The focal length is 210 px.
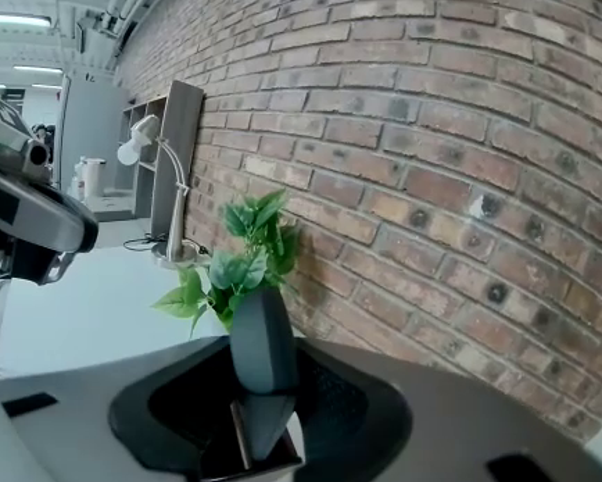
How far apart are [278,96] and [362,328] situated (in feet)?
1.90

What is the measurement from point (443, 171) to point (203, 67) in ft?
3.00

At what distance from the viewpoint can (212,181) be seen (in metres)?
0.66

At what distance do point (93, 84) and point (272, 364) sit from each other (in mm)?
2112

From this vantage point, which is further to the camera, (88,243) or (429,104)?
(429,104)

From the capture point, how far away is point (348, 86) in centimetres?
37.9

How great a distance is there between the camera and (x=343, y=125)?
40.0 cm

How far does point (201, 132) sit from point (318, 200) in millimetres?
556

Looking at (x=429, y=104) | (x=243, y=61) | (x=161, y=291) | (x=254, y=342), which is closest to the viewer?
(x=254, y=342)

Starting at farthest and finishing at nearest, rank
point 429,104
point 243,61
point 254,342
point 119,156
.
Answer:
1. point 243,61
2. point 119,156
3. point 429,104
4. point 254,342

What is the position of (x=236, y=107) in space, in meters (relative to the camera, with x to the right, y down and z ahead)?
(-0.185, -0.413, 0.560)

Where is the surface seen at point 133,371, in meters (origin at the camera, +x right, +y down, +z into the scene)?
(-0.057, 0.048, 0.053)

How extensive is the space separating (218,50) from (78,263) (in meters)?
0.88

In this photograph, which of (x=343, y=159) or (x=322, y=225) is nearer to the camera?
(x=343, y=159)

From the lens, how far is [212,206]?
0.67 m

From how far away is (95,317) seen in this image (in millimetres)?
293

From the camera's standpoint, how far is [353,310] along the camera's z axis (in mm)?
431

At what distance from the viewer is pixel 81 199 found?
0.72 m

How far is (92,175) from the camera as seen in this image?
0.76 m

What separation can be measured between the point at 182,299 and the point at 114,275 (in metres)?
0.31

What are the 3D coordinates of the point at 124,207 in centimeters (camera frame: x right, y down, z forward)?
(-82.8, -15.9, 77.2)

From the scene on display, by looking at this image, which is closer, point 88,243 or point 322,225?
point 88,243

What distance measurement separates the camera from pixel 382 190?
379 mm
